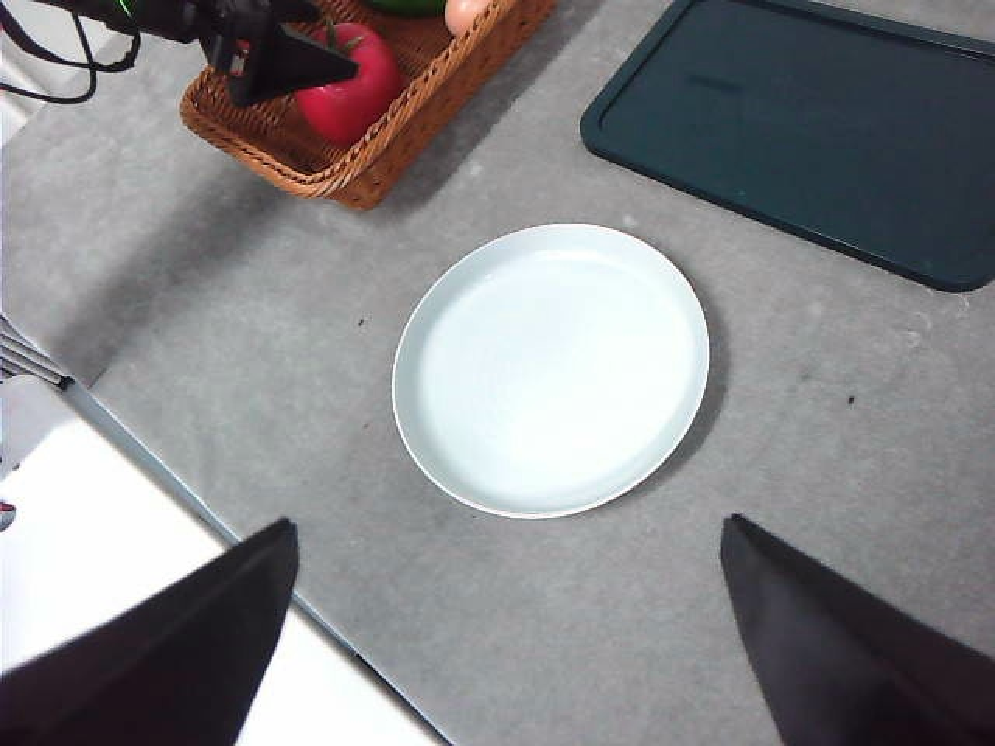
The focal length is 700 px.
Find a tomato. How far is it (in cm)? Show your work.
Location: (349, 94)
Edges: (304, 120), (382, 37)
Size in the image = sqrt((382 - 304)^2 + (120 - 37)^2) = 114 px
True size: about 7.9 cm
Distance = focal length * true size / size in the image = 700 * 7.9 / 114 = 48.5 cm
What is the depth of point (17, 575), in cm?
46.4
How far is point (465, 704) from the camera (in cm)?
35.2
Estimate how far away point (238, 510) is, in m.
0.438
